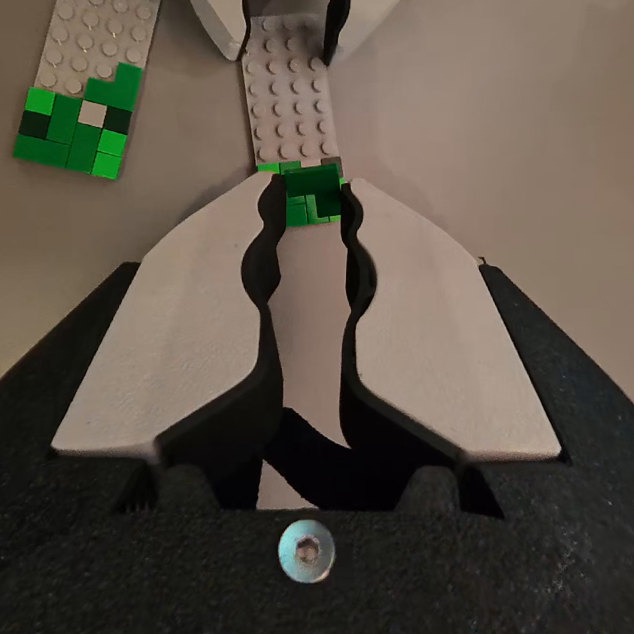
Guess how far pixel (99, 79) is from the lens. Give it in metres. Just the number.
0.152
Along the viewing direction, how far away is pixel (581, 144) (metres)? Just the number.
0.212
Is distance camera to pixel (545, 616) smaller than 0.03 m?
no
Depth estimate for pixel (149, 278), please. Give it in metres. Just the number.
0.090
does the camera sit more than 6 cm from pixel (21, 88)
yes
